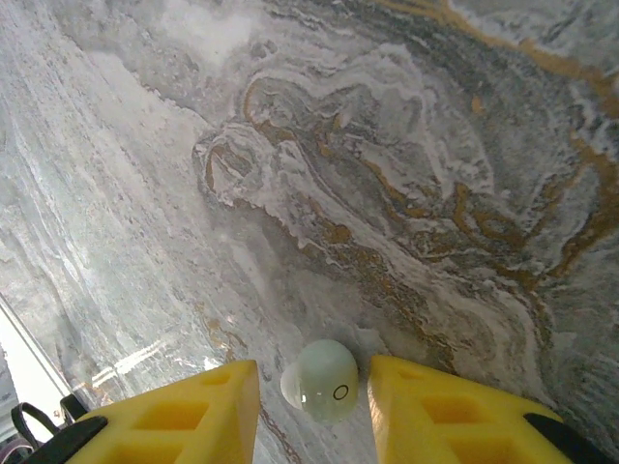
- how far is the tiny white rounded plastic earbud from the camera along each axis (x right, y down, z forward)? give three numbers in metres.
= [0.003, 0.035, 0.089]
